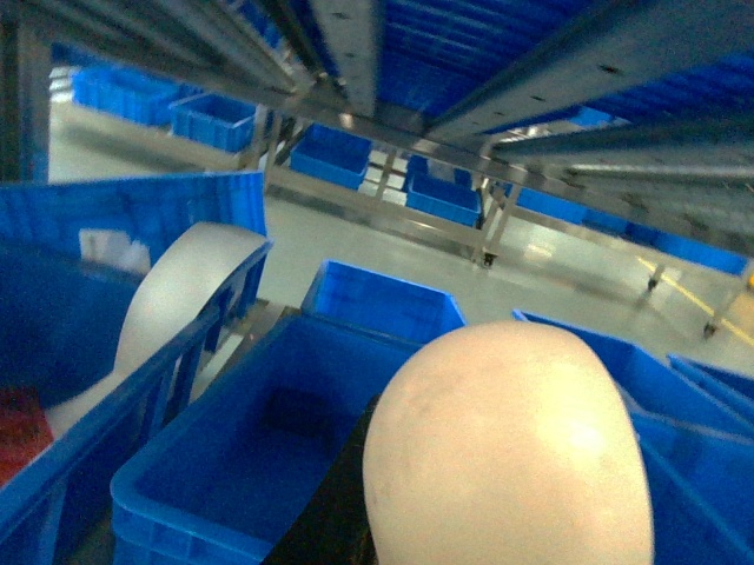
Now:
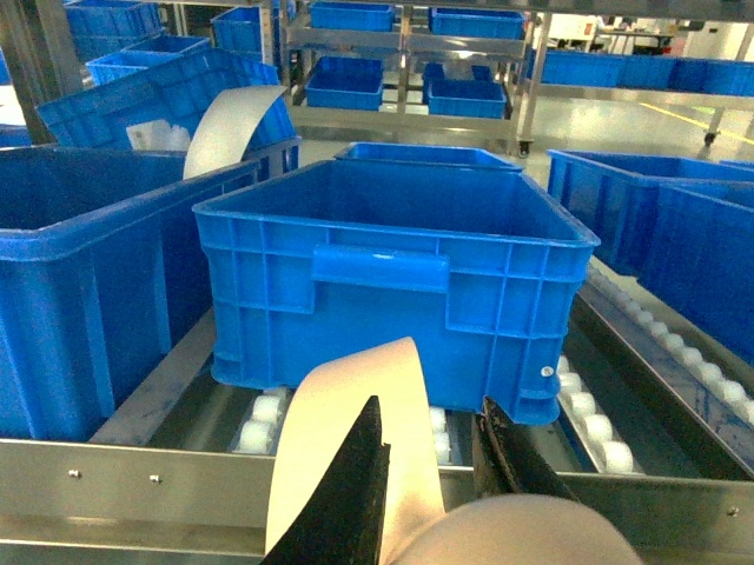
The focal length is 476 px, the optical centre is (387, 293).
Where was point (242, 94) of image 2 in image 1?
[217, 235]
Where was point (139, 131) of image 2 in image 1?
[94, 237]
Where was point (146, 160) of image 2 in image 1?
[91, 283]
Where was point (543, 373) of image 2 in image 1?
out of view
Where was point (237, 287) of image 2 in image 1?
out of view
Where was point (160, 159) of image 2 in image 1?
[107, 284]
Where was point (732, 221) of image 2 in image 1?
[684, 502]
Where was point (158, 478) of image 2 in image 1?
out of view
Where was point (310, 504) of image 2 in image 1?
on the gripper
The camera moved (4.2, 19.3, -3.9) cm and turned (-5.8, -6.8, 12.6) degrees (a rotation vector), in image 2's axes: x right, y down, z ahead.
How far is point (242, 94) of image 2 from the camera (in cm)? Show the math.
In image 1: (217, 235)
Lens distortion: small
With the camera's turn undone = (217, 235) rotated by (5.8, 6.8, -12.6) degrees = (263, 221)
Shift in y = 221 - 94 = 127 px
Pixels from centre = 221 - 293 = -72 px
Depth = (focal length * move down - pixels from centre * move ahead) / shift = (476 * 19.3 - (-72) * (-3.9)) / 127 = (9186.8 - 280.8) / 127 = 8906 / 127 = 70.1 cm
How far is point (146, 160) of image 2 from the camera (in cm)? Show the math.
In image 1: (91, 283)
Lens distortion: small
With the camera's turn undone = (91, 283) rotated by (5.8, 6.8, -12.6) degrees = (163, 292)
Shift in y = 292 - 160 = 132 px
Pixels from centre = 292 - 293 = -1 px
Depth = (focal length * move down - pixels from centre * move ahead) / shift = (476 * 19.3 - (-1) * (-3.9)) / 132 = (9186.8 - 3.9) / 132 = 9182.9 / 132 = 69.6 cm
